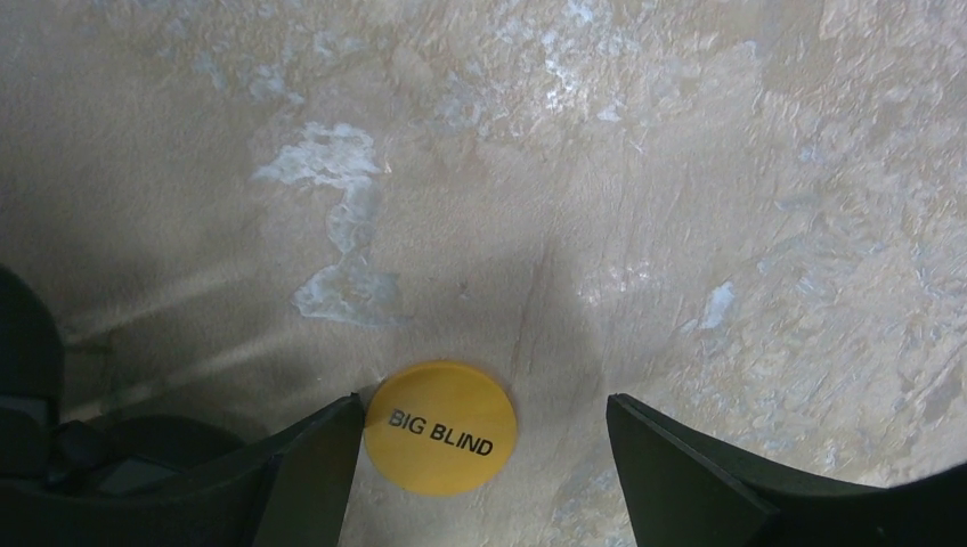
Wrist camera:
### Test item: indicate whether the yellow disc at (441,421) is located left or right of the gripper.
Should be left.

